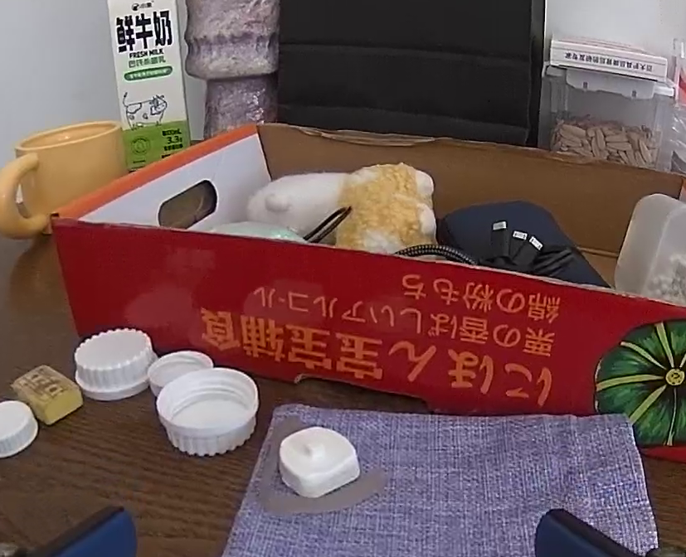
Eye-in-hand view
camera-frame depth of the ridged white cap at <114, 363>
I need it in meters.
0.263 m

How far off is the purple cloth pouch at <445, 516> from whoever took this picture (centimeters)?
19.7 cm

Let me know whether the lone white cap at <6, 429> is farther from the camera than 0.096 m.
yes

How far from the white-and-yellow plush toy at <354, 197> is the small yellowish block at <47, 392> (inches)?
8.0 in

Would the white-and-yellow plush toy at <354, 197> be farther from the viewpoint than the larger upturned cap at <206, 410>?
yes

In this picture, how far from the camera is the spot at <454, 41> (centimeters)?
53.5 cm

